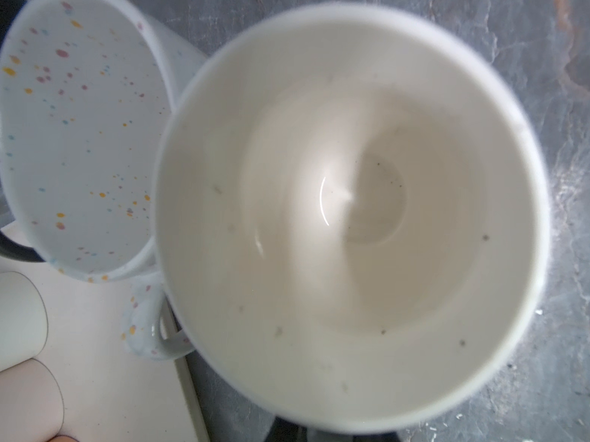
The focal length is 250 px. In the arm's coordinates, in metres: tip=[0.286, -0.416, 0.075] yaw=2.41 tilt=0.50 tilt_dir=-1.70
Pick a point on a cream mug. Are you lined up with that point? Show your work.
Cream mug: pixel (351, 202)
Going straight down, the gripper lands at: (362, 304)
Offset right in the picture: about -0.001 m
Offset up in the picture: about 0.058 m
Picture right, in the arm's axes = (cos(yaw), sin(yaw)) = (cos(2.41), sin(2.41)) = (-0.744, 0.668)
Picture up, in the arm's axes = (-sin(yaw), cos(yaw)) = (-0.668, -0.744)
Move = offset right * picture right + offset up * picture up = -0.001 * (-0.744, 0.668) + 0.058 * (-0.668, -0.744) = (-0.038, -0.044) m
Goal = tip + move = (0.286, -0.416) + (-0.038, -0.044) = (0.248, -0.460) m
Distance to move = sqrt((-0.038)^2 + (-0.044)^2) = 0.058 m
Lined up (within 0.02 m)? 0.058 >= 0.02, so no
